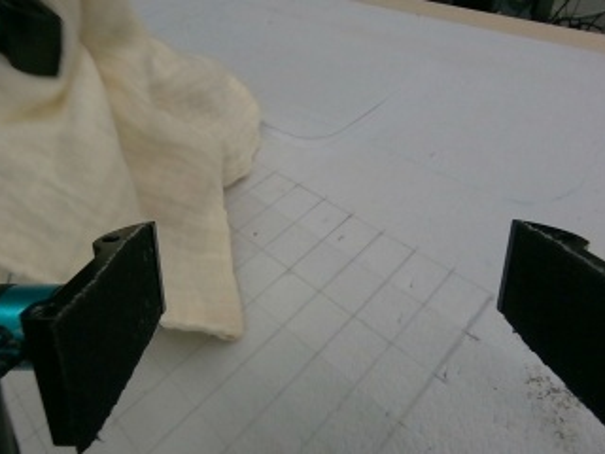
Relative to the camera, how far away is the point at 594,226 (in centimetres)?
20.4

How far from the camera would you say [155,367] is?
0.545 feet

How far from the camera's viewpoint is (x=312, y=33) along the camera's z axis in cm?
39.3

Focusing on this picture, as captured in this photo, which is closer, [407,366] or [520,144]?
[407,366]

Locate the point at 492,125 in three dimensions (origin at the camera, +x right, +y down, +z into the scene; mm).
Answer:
(122, -65, 268)

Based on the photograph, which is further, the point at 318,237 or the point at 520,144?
the point at 520,144

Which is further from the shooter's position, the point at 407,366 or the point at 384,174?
the point at 384,174

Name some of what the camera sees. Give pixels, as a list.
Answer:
- cloth (78, 154)

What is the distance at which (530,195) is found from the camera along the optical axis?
0.221 meters

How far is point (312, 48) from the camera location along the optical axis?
37.0cm

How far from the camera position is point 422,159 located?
0.249m

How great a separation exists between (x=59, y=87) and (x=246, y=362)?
12.5cm

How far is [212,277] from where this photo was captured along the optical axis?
189 millimetres

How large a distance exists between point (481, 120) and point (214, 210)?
185 millimetres

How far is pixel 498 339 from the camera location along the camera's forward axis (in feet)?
0.544

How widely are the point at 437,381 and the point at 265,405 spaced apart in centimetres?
6.5

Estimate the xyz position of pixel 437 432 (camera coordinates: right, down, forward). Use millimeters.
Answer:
(47, 71, 144)

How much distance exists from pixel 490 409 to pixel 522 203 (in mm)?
115
